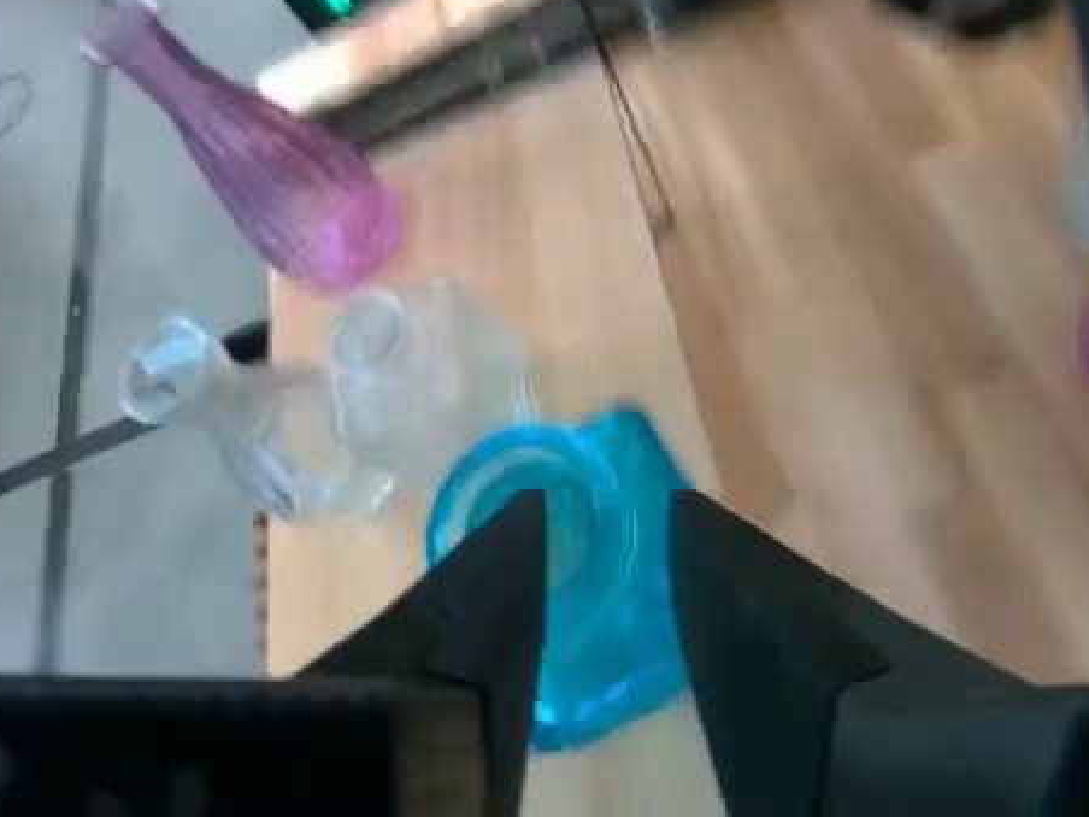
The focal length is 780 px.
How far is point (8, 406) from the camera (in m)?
2.100
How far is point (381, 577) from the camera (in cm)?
31.4
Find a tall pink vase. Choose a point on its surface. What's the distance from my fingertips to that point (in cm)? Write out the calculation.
Where the fingertips would meet: pixel (619, 526), depth: about 11.0 cm
Tall pink vase: pixel (304, 194), depth: about 34.7 cm
Forward = object depth - fingertip depth = 34.7 - 11.0 = 23.7 cm
Right of the fingertips: about -11.8 cm
Down from the fingertips: about -10.6 cm
Straight-line distance = sqrt(forward^2 + right^2 + down^2) = sqrt(23.7^2 + (-11.8)^2 + (-10.6)^2) = 28.5 cm
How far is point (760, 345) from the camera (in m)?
0.451
